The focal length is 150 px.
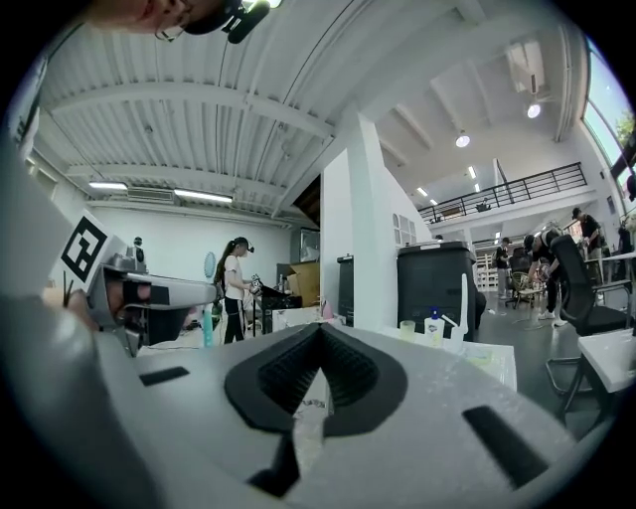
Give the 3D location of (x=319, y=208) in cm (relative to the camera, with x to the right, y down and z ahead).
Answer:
(0.0, -92.4, 325.3)

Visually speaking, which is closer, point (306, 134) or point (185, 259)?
point (306, 134)

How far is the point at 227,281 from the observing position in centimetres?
142.2

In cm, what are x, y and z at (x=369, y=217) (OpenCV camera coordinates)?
(33.9, -22.3, 98.4)

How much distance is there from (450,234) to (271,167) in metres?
6.026

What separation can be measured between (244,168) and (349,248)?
7.545 feet

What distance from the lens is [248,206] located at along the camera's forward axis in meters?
3.774

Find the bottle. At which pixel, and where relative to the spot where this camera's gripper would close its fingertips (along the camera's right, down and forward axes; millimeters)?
(433, 326), offset (465, 255, 369)

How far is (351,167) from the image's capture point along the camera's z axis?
1175 mm

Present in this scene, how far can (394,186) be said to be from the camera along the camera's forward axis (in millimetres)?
2959

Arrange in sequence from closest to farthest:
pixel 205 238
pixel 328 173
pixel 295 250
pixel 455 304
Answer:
pixel 455 304, pixel 328 173, pixel 295 250, pixel 205 238

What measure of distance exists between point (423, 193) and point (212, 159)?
24.671ft

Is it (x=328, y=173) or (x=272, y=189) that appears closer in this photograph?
(x=328, y=173)

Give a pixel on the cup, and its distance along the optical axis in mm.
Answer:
(407, 329), 586 mm

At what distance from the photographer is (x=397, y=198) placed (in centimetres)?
284.0

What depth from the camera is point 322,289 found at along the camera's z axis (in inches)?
69.86

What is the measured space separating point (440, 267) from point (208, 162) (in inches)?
135.38

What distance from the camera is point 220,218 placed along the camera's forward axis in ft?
11.315

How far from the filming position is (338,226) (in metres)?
2.038
